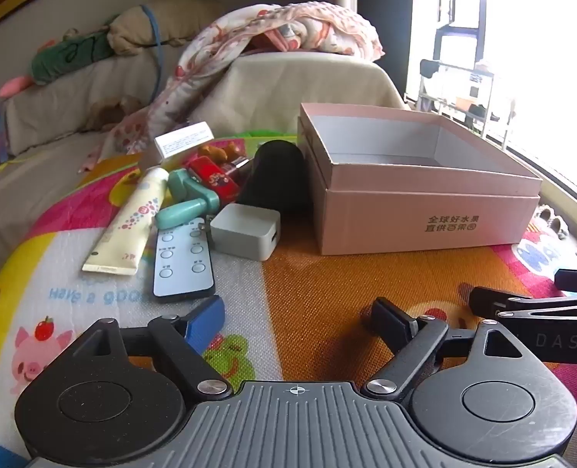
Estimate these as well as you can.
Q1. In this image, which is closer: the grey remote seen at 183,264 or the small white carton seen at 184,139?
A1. grey remote

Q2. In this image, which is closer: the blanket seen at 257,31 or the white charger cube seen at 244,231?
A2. white charger cube

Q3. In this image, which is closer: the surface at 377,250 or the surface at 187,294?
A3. surface at 187,294

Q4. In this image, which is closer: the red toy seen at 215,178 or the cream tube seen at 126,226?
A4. cream tube

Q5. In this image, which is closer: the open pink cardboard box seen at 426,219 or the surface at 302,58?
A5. open pink cardboard box seen at 426,219

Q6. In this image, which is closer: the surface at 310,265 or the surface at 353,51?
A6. surface at 310,265

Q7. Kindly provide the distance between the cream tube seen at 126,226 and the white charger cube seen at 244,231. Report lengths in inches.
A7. 3.8

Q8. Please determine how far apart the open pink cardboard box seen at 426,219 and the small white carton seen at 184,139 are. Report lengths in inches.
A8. 9.4

